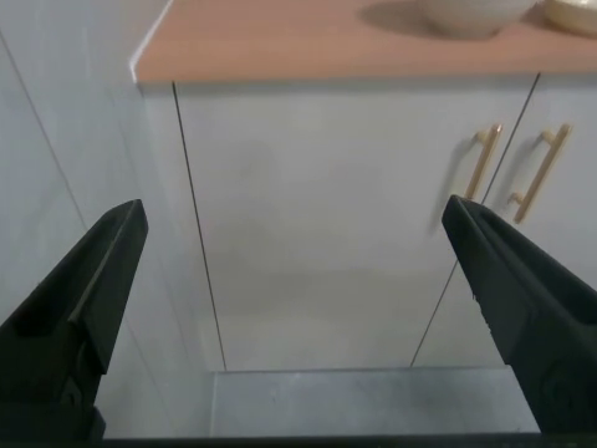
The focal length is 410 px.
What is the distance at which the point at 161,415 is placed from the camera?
48.0 cm

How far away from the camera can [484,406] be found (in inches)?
33.33

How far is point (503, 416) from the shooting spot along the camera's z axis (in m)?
0.847

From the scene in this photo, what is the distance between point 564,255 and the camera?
1.880ft

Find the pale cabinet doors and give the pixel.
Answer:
(370, 237)
